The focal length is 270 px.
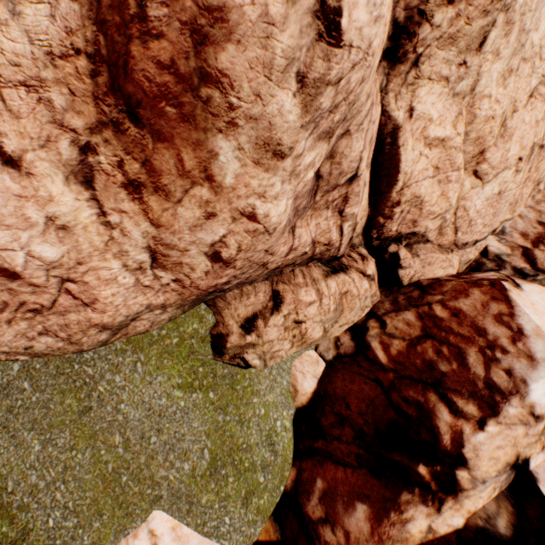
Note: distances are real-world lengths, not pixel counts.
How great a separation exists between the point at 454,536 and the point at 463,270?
4767 millimetres

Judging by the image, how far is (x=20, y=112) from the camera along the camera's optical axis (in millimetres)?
2316

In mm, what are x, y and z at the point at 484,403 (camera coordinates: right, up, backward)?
(2817, -1733, -3613)

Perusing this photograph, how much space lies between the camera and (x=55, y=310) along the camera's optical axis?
3434 millimetres

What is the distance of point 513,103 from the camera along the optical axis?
4.44 meters

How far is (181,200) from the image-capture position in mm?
2746

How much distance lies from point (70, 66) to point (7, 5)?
62 cm

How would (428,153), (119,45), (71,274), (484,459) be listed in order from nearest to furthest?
(119,45), (71,274), (484,459), (428,153)

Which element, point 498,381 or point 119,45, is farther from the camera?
point 498,381

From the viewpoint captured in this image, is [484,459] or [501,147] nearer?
[484,459]

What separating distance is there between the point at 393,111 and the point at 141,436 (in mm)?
5732

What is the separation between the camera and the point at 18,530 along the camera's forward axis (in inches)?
142

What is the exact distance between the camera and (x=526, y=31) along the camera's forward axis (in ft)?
12.5

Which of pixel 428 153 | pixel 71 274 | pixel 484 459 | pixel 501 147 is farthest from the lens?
pixel 501 147

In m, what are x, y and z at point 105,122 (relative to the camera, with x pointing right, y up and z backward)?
(-1.45, 1.30, -2.36)

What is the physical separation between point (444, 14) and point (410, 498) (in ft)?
19.8

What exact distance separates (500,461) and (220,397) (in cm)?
385

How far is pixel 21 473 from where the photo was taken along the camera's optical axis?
367 cm

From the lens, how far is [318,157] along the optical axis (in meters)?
2.85

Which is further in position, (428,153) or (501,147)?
(501,147)

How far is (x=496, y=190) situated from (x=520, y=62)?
2040 mm

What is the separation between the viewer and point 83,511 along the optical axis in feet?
12.1

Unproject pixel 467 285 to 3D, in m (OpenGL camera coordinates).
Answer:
(3.40, -0.23, -4.75)
